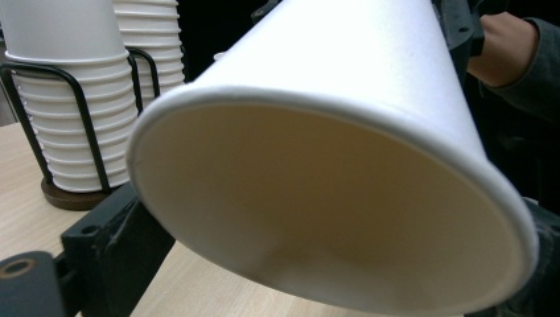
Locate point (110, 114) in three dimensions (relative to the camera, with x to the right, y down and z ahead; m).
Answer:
(-0.150, -0.039, 0.252)

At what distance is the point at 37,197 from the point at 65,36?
16.6cm

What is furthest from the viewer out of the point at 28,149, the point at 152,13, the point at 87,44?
the point at 28,149

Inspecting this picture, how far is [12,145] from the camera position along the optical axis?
0.365 m

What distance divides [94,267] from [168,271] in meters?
0.170

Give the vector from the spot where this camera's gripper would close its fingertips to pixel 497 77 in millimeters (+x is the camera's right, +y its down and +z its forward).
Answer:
(180, -79, 135)

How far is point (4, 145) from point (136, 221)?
0.431 metres

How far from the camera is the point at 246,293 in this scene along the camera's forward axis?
0.663ft

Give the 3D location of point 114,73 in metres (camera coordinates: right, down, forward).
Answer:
(-0.143, -0.074, 0.245)

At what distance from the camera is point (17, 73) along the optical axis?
0.223m

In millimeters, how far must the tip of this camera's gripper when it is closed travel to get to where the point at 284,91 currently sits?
76

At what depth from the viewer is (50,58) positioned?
21.6cm

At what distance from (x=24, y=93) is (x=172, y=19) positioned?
0.527 feet

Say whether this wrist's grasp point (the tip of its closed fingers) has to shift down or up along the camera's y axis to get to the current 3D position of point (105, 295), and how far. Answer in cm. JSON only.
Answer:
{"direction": "down", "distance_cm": 2.4}

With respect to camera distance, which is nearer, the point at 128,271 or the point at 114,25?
the point at 128,271

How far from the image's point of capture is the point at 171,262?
0.222 metres

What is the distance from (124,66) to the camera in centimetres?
25.8

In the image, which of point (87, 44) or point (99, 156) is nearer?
point (87, 44)

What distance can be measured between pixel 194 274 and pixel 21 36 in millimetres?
217

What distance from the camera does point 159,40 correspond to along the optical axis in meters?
0.307

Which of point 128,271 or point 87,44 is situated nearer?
point 128,271

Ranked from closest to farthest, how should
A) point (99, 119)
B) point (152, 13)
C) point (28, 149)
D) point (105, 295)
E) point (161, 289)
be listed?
1. point (105, 295)
2. point (161, 289)
3. point (99, 119)
4. point (152, 13)
5. point (28, 149)

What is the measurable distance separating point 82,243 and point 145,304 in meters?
0.159

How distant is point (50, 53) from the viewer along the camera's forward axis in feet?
0.705

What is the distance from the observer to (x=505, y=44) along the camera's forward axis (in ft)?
0.766

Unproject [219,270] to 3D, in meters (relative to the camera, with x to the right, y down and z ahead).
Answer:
(-0.046, 0.085, 0.218)

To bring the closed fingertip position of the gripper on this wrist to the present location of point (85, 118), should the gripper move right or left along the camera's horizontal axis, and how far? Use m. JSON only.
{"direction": "left", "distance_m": 0.169}
